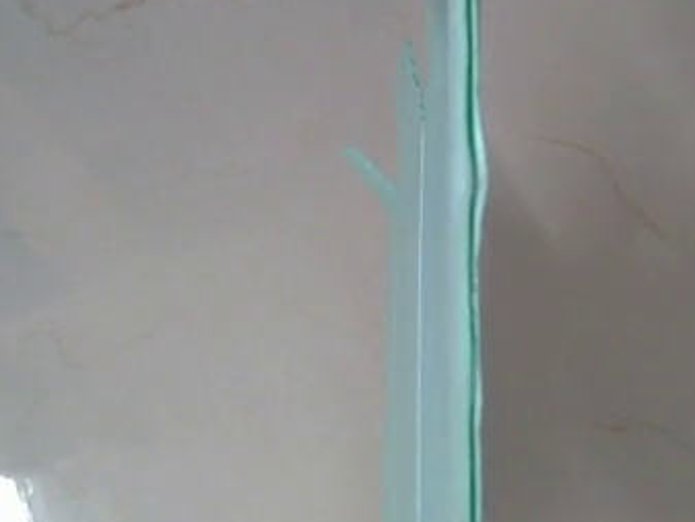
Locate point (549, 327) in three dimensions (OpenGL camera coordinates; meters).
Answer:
(0.105, -0.034, -0.410)

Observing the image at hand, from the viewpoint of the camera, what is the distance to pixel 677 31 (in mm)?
473

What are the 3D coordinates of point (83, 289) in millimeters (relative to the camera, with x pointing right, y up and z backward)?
(-137, -16, -448)

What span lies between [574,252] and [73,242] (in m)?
0.269

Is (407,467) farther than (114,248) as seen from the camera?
No

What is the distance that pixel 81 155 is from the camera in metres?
0.481

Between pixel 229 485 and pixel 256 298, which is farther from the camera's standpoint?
pixel 256 298

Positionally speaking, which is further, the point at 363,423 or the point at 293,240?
the point at 293,240

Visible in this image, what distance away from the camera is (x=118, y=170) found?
1.558ft

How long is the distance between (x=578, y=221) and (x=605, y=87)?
89 mm

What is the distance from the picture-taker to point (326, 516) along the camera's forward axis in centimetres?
38.5

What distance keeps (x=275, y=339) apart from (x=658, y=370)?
0.647 feet

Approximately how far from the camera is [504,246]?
43.1cm

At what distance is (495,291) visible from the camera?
42.1 centimetres

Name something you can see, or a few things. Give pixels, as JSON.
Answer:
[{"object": "sheet", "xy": [465, 240]}]

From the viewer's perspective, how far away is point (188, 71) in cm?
49.7

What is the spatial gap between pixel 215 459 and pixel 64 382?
89mm

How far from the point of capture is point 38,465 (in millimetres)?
413
